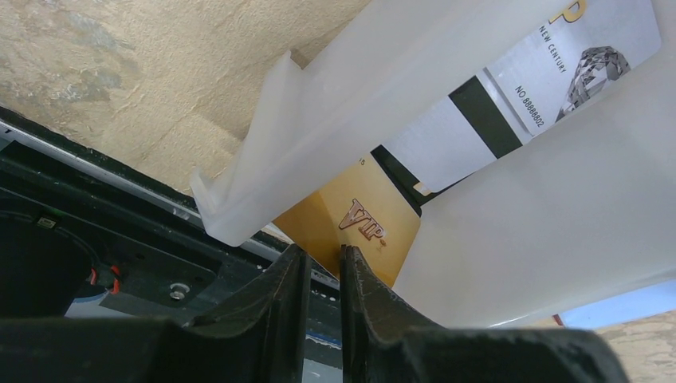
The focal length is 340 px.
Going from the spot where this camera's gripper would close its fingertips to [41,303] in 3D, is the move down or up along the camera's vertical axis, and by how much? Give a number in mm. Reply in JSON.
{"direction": "down", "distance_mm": 30}

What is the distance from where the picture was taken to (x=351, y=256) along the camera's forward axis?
122 mm

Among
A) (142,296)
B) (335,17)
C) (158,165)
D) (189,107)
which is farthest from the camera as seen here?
(142,296)

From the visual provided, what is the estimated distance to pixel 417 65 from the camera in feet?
0.250

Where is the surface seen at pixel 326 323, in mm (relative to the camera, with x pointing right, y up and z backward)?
(-14, -118, -310)

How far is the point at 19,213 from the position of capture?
18.1 centimetres

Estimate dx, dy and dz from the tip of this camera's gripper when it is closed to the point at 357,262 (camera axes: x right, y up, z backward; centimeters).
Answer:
(1.2, 0.1, 3.3)

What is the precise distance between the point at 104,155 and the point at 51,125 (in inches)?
1.07

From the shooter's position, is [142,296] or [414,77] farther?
[142,296]

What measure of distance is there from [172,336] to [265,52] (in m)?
0.127

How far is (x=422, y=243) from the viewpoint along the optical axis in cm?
18.4

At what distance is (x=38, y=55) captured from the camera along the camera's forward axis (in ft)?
0.456

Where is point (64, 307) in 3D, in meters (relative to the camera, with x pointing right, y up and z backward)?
(-0.146, -0.060, -0.179)

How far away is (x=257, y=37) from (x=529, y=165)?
0.435ft

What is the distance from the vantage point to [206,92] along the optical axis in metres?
0.150

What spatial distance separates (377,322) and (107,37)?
0.482 feet

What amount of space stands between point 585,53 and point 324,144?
4.53 inches

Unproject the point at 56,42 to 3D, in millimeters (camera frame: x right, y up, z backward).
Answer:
(-113, 60, -135)

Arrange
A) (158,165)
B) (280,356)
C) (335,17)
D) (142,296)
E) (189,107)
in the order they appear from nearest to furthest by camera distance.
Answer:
(280,356) → (335,17) → (189,107) → (158,165) → (142,296)

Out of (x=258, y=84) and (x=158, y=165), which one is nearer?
(x=258, y=84)

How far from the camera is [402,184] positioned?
0.605ft

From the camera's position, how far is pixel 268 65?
141 mm

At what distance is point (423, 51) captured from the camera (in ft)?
0.243

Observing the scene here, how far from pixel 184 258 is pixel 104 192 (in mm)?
63

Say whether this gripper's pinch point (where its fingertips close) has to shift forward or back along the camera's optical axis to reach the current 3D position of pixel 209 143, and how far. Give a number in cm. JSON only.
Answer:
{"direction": "forward", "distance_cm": 2.2}

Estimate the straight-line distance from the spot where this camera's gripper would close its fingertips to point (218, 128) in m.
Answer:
0.077
